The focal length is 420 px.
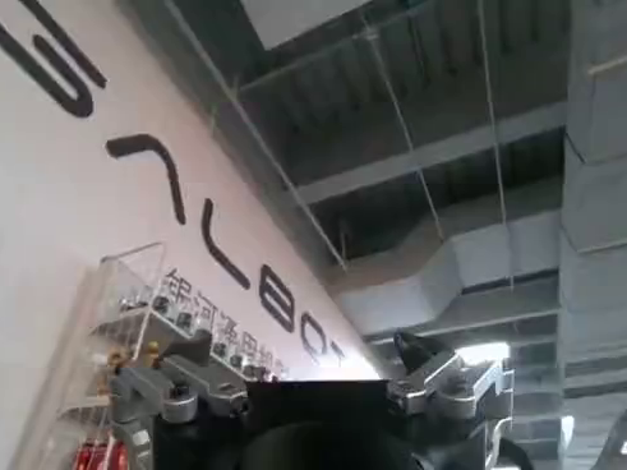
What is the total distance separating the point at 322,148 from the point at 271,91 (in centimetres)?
35.0

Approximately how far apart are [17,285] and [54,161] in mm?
264

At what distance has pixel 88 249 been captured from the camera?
0.79 meters

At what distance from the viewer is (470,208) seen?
2.18 metres

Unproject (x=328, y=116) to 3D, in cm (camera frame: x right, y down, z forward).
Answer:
(6.7, -55.0, 194.5)

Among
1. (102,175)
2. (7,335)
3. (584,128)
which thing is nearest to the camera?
(7,335)

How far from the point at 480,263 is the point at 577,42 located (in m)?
1.27

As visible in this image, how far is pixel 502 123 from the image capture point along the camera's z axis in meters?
1.67

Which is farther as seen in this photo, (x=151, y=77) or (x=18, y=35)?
(x=151, y=77)

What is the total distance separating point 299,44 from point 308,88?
255 mm

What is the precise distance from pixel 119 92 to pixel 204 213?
417 millimetres

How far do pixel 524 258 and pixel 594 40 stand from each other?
4.232 feet

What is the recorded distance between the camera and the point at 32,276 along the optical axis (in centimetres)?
65.8

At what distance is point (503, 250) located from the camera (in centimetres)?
218.1

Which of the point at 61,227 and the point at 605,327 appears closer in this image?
the point at 61,227

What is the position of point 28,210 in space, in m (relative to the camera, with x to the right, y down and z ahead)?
(-0.504, -0.044, 0.679)

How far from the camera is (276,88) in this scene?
1.83m

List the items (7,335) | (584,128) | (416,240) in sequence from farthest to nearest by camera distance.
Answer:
(416,240) > (584,128) > (7,335)

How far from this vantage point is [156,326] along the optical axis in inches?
27.98

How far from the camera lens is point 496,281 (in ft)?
7.97

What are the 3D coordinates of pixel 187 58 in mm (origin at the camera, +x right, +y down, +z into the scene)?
(-432, -605, 1371)

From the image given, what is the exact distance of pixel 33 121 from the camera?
734 millimetres

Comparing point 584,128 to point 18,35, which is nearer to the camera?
point 18,35
